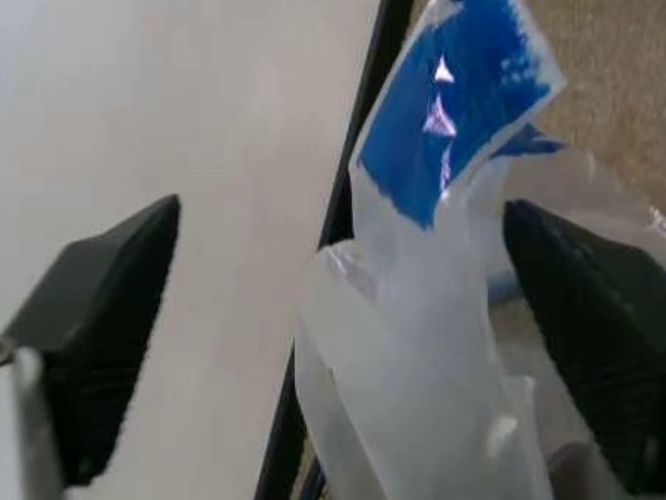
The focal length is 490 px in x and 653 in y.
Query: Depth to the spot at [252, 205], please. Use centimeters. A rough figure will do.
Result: About 46 cm
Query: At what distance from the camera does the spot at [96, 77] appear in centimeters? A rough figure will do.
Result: About 34 cm
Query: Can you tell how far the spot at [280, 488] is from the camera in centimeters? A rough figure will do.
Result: About 52 cm
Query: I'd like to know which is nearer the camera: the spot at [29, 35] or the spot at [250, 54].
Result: The spot at [29, 35]
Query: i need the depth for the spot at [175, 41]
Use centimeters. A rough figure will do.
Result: About 38 cm
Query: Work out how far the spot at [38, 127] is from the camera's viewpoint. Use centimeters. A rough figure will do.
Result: About 32 cm
